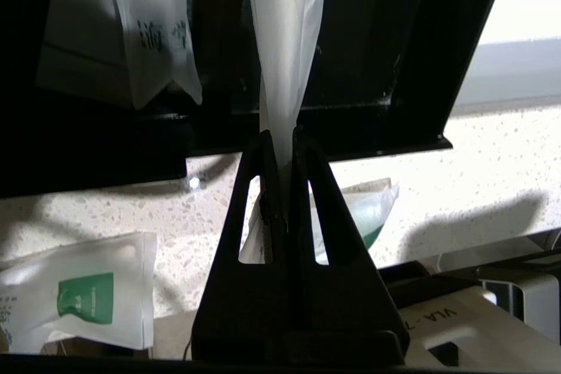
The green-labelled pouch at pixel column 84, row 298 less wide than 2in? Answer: yes
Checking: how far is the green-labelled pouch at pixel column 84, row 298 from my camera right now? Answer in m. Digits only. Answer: 0.20
